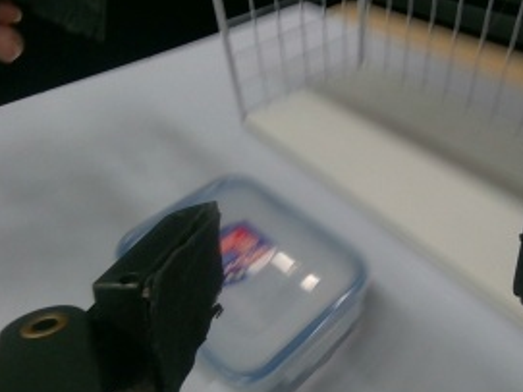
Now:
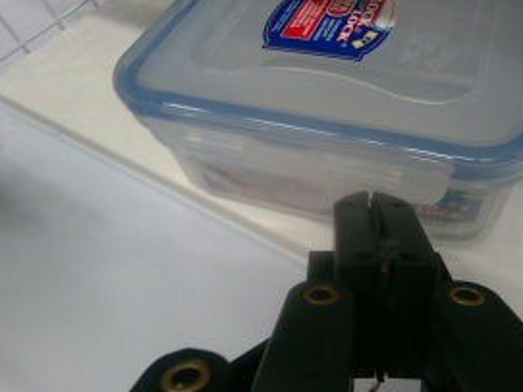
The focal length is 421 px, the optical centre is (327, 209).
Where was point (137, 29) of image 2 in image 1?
[334, 105]
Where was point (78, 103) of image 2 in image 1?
[297, 139]
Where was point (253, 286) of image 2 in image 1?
[381, 254]
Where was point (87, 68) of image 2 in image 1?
[303, 121]
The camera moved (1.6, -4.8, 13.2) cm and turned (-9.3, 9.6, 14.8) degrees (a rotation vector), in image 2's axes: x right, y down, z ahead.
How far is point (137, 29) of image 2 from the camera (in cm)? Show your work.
Same point in image 1: (334, 105)
Lens distortion: small
Without the rotation = (334, 105) rotated by (9.3, -9.6, -14.8) degrees = (224, 38)
Parallax in x = 224 − 137 = 87 px
Pixels from centre = 224 − 327 = -103 px
Depth = (focal length × move right − pixels from centre × move ahead) / parallax = (421 × 1.6 − (-103) × 13.2) / 87 = (673.6 − (-1359.6)) / 87 = 2033.2 / 87 = 23.4 cm
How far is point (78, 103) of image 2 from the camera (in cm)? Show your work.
Same point in image 1: (297, 139)
Lens distortion: small
Without the rotation = (297, 139) rotated by (9.3, -9.6, -14.8) degrees = (195, 84)
Parallax in x = 195 − 78 = 117 px
Pixels from centre = 195 − 327 = -132 px
Depth = (focal length × move right − pixels from centre × move ahead) / parallax = (421 × 1.6 − (-132) × 13.2) / 117 = (673.6 − (-1742.4)) / 117 = 2416 / 117 = 20.6 cm
